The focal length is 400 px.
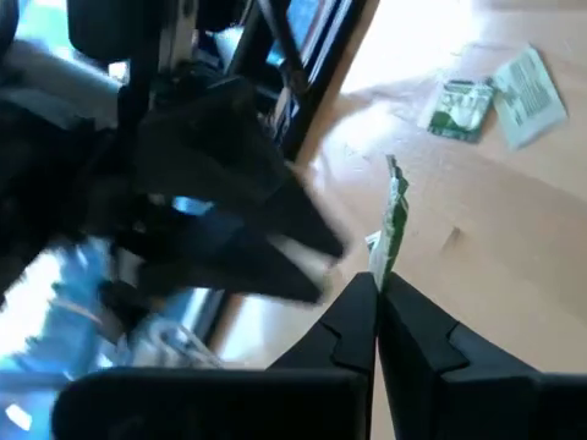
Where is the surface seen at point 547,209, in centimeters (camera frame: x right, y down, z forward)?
(13.3, -0.5, 19.6)

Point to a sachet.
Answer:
(394, 220)

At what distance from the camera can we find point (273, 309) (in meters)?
0.456

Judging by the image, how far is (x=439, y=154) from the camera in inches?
10.99

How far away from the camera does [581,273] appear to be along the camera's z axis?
6.77 inches

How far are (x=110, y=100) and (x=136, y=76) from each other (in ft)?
0.078

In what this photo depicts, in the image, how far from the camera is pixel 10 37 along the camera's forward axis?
0.173 meters

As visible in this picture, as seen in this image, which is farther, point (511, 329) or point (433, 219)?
point (433, 219)

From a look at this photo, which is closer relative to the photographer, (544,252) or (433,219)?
(544,252)

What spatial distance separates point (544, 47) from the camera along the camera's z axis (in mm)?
223

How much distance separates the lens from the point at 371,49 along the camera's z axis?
16.43 inches

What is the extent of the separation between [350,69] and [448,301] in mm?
308

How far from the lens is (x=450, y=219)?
254 mm

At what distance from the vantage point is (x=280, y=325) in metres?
0.427

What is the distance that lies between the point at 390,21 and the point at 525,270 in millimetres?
304

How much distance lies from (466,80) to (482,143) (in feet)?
0.194

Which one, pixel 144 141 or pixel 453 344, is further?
pixel 144 141

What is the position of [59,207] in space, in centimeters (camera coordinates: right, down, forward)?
(-8.8, -0.5, 15.6)
